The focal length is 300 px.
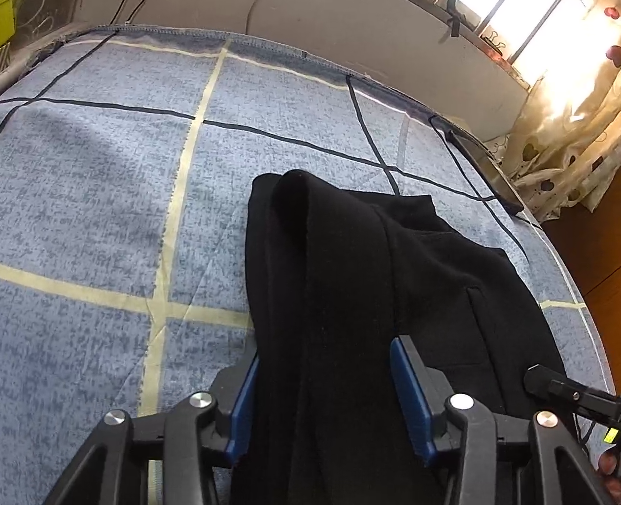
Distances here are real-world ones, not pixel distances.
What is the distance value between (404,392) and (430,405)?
1.7cm

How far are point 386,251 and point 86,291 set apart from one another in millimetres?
138

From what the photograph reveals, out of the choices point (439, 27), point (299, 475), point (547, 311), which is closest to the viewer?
point (299, 475)

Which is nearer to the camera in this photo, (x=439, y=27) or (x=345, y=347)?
(x=345, y=347)

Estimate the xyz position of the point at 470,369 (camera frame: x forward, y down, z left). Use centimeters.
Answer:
(13.0, 5.9, -8.1)

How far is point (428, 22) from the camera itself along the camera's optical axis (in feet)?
1.518

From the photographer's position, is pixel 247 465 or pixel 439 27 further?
pixel 439 27

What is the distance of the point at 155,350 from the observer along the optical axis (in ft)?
0.338

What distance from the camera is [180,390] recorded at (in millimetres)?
98

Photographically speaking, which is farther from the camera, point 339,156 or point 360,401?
point 339,156

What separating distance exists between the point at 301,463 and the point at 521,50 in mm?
892

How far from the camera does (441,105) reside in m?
0.629

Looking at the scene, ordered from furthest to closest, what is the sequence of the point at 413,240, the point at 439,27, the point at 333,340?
1. the point at 439,27
2. the point at 413,240
3. the point at 333,340

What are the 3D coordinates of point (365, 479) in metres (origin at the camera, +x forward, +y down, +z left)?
(0.083, 0.079, -0.018)

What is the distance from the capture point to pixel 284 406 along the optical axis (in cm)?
9.4

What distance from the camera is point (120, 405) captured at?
84 mm

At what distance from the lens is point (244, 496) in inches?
2.99

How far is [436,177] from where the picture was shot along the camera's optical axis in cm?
31.4

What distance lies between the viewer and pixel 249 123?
22.7cm

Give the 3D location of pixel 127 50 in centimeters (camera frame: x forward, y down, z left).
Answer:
(23.9, -22.9, 21.1)

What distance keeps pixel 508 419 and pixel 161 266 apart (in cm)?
14.7

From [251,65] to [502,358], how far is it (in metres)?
0.363

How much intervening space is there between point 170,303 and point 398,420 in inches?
4.11
